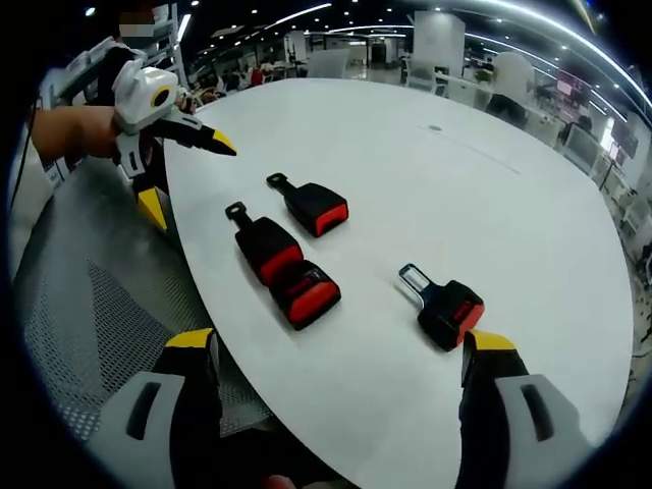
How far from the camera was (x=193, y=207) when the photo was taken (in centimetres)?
30.6

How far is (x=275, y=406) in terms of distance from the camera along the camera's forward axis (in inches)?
5.23

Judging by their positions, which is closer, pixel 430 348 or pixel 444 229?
pixel 430 348

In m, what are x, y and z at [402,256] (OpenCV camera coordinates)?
(0.079, 0.013, 0.231)

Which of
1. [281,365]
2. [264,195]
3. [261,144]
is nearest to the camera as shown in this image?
[281,365]

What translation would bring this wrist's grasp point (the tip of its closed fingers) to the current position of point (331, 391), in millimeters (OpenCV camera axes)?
(-4, 55, 17)

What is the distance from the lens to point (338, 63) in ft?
3.459

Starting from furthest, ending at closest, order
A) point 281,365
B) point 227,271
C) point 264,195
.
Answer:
point 264,195 > point 227,271 > point 281,365

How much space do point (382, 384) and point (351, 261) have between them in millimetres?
129

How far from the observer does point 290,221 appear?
0.273 m

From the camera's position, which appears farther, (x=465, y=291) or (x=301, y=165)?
(x=301, y=165)

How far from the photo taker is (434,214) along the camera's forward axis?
0.908 feet

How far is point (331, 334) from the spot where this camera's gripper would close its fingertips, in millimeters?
54

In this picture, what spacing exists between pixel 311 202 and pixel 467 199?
254mm

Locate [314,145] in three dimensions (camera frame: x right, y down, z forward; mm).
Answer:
(-35, -205, 411)

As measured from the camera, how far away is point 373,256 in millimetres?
233

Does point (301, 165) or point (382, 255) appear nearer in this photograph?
point (382, 255)

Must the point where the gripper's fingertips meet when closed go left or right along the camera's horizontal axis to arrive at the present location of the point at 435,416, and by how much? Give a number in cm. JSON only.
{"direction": "right", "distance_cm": 8.0}

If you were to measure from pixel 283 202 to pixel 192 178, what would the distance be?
24.3 centimetres

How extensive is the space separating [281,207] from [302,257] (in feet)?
0.360

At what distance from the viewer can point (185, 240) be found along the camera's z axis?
258 mm

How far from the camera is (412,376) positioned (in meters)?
0.146

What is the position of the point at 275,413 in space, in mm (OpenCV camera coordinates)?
(-45, 135, 129)

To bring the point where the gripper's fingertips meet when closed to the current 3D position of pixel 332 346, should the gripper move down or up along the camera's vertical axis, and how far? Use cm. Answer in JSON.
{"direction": "down", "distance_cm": 2.5}

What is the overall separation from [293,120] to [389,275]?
19.24 inches

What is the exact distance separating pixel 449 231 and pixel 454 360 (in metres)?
0.165

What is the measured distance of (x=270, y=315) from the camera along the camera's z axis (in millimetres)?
190
